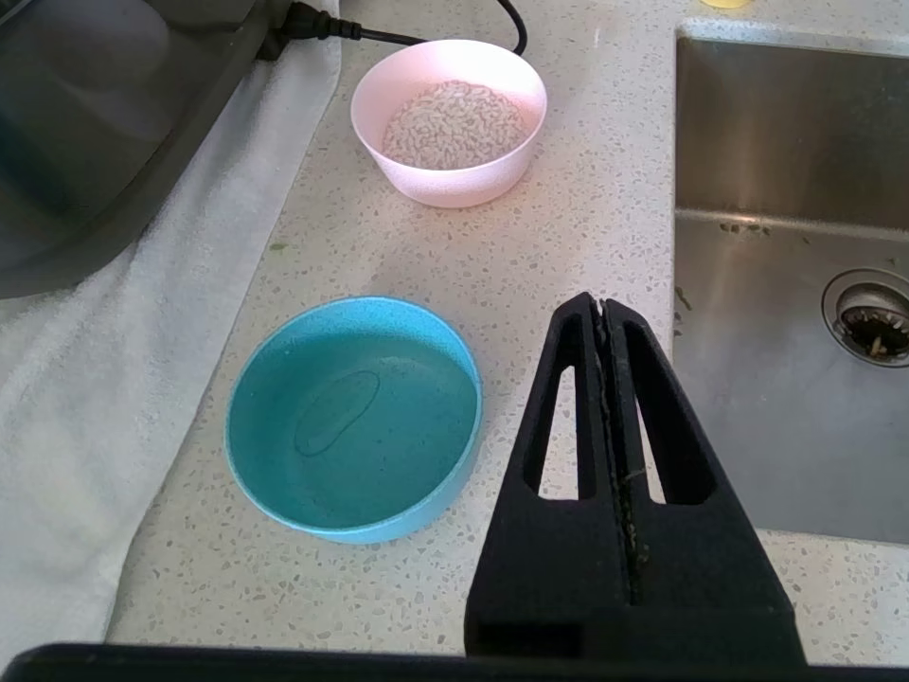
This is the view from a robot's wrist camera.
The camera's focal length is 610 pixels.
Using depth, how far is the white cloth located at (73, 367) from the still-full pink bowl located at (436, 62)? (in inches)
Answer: Just about 11.9 inches.
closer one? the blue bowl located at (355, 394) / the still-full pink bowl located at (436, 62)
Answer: I'd say the blue bowl.
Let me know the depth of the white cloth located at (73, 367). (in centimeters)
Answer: I'd estimate 33.9 centimeters.
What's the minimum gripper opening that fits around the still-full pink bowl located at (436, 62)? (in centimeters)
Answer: 12.6 centimeters
